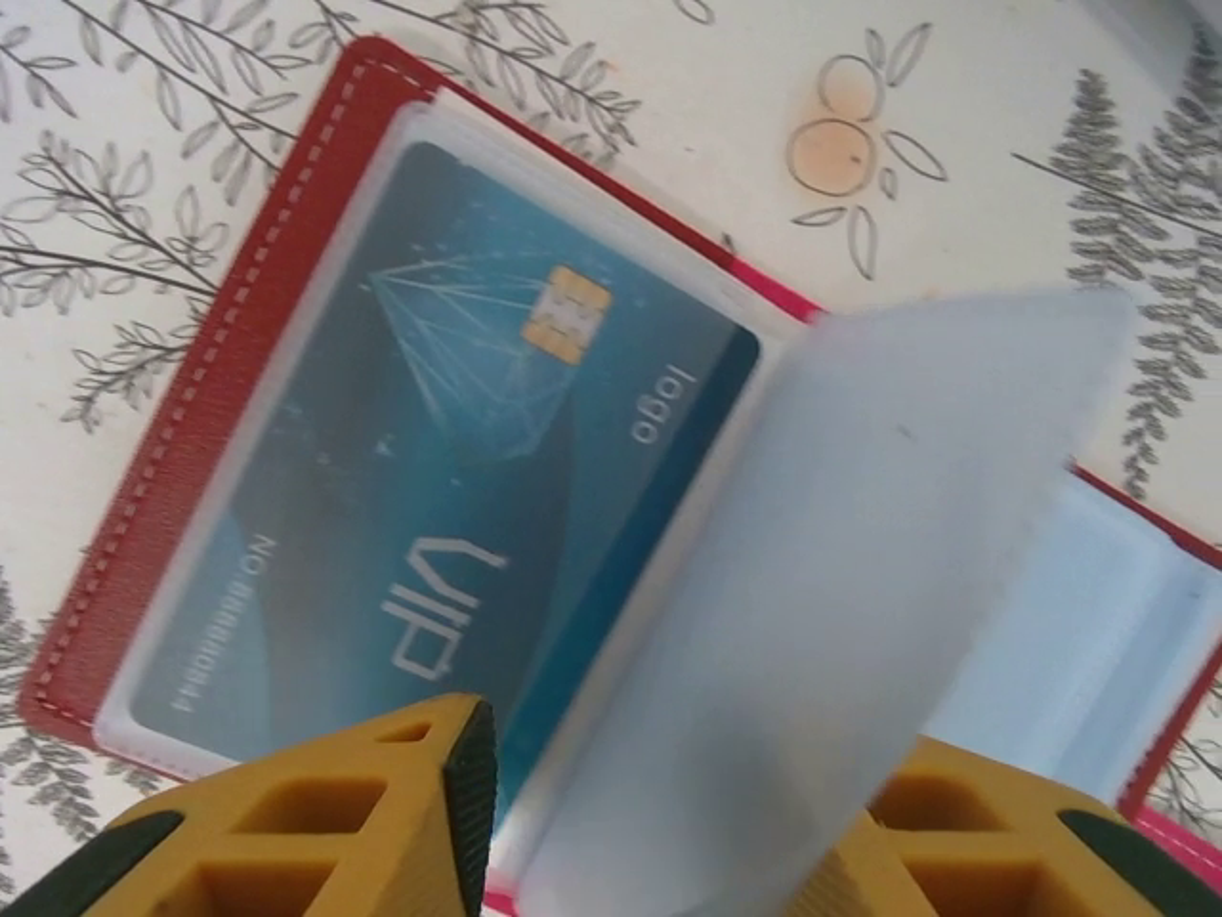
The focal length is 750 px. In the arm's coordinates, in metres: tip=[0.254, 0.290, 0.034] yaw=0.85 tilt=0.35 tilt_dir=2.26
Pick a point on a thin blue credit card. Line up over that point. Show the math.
Thin blue credit card: pixel (493, 421)
Spot straight below the gripper: (608, 663)
Error right in the image ≈ -0.017 m
Error up in the image ≈ 0.037 m
Image right, in the arm's axes = (cos(yaw), sin(yaw)) = (cos(0.85), sin(0.85)) = (0.660, 0.751)
Image up, in the arm's axes = (-sin(yaw), cos(yaw)) = (-0.751, 0.660)
Move = error right × image right + error up × image up = -0.017 × (0.660, 0.751) + 0.037 × (-0.751, 0.660) = (-0.039, 0.012) m
New position = tip + move = (0.254, 0.290) + (-0.039, 0.012) = (0.215, 0.302) m
Distance to move = √((-0.039)² + 0.012²) = 0.041 m
Lined up already (within 0.02 m)? 0.041 ≥ 0.02, so no
